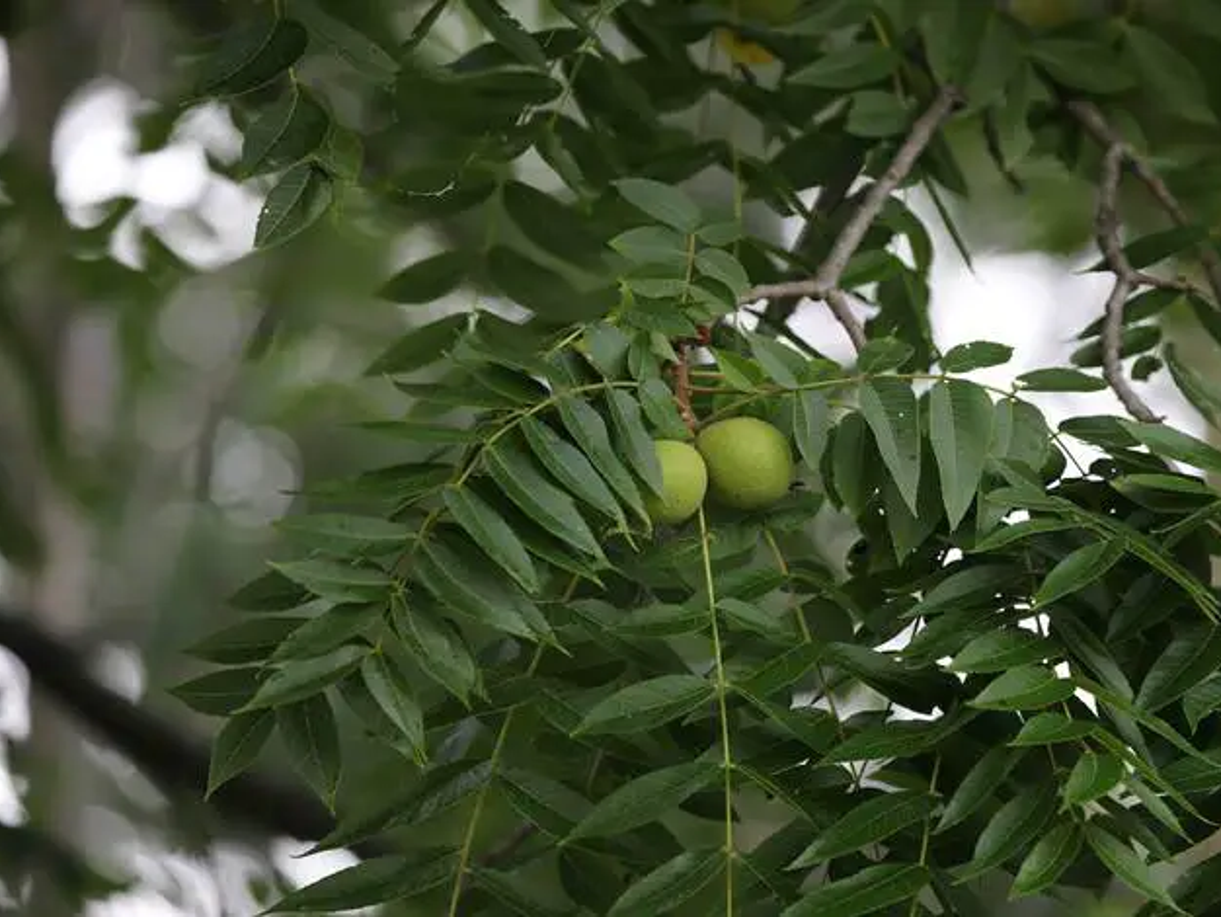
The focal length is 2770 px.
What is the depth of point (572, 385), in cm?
140.1
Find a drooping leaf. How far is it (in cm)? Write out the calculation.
Location: (371, 882)
Edges: (272, 908), (455, 863)
Size in pixels = √((455 − 272)² + (908 − 863)²) = 188 px
Actual size ≈ 9.7 cm
Depth = focal length × actual size ÷ size in pixels = 2770 × 9.7 ÷ 188 = 142.9 cm
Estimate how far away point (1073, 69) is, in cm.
187.0
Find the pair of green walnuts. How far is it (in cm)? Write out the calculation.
Location: (722, 469)
Edges: (648, 500), (788, 449)
Size in pixels = √((788 − 648)² + (500 − 449)²) = 149 px
Actual size ≈ 7.7 cm
Depth = focal length × actual size ÷ size in pixels = 2770 × 7.7 ÷ 149 = 143.1 cm
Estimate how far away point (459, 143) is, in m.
1.784
